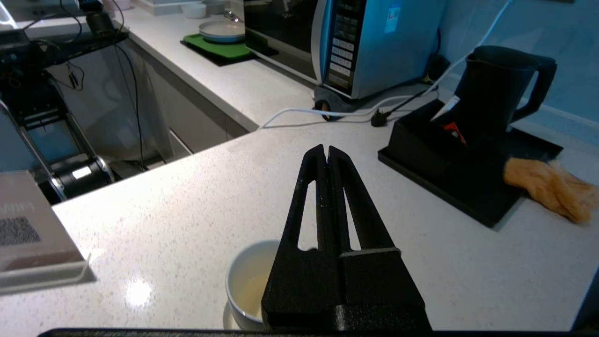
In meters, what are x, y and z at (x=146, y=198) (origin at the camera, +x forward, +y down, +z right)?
(0.499, 0.039, -0.255)

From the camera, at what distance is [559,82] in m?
0.74

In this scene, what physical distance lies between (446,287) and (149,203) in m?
0.46

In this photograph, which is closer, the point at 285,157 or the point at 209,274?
the point at 209,274

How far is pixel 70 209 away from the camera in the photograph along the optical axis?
47.1 cm

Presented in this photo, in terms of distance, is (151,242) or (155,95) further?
(155,95)

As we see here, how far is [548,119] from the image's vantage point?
0.77 meters

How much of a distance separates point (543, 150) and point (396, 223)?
0.45m

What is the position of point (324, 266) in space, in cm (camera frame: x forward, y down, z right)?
(7.5, 2.2, 0.6)

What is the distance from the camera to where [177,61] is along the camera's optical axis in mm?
982

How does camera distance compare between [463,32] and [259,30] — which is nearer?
[463,32]

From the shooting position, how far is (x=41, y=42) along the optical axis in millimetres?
955

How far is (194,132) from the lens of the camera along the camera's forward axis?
114.8 centimetres

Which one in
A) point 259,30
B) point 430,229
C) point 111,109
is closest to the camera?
point 430,229

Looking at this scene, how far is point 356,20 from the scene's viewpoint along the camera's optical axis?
651 millimetres

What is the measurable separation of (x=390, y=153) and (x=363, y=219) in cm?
52.1

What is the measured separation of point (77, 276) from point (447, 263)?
498mm

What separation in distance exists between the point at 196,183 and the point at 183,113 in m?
0.74

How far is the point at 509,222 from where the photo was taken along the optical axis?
0.51 meters

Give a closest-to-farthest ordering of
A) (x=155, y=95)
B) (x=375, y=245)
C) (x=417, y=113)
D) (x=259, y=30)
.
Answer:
(x=375, y=245)
(x=417, y=113)
(x=259, y=30)
(x=155, y=95)

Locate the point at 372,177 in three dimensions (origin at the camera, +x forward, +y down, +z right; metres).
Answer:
(0.575, 0.005, 0.133)

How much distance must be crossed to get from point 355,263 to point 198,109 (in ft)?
3.41

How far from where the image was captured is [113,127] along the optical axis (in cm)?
160.9
